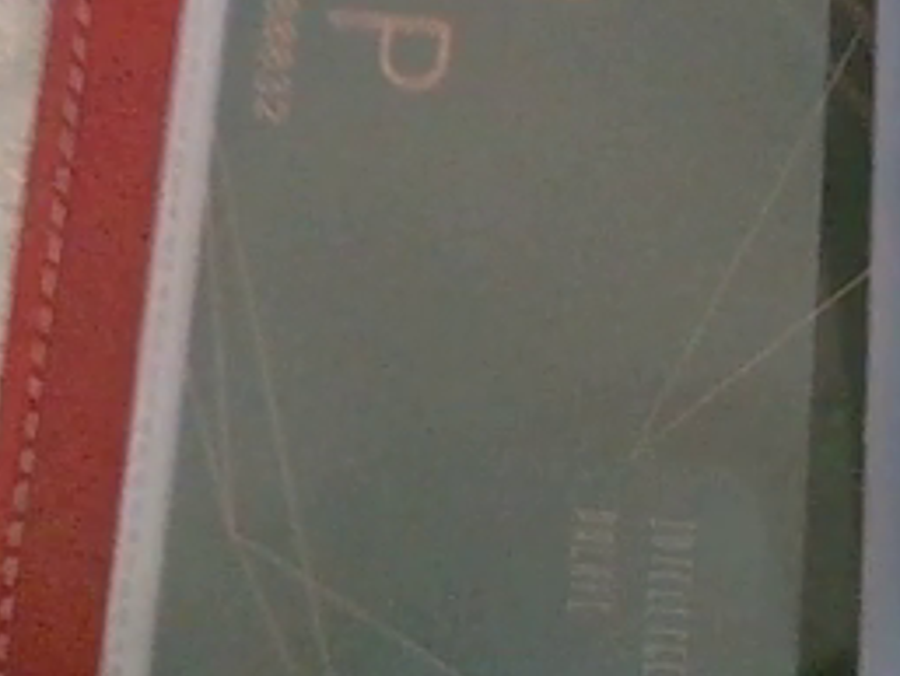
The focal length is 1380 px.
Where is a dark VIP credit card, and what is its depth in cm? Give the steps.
Location: (513, 572)
Opposite edges: (190, 318), (863, 379)
Apparent size = sqrt((863 - 190)**2 + (379 - 318)**2) = 676 px
True size ~ 5.4 cm
Depth = focal length * true size / apparent size = 1380 * 5.4 / 676 = 11.0 cm
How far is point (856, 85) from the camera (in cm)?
11.5
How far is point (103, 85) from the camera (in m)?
0.119
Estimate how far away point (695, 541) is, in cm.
10.7
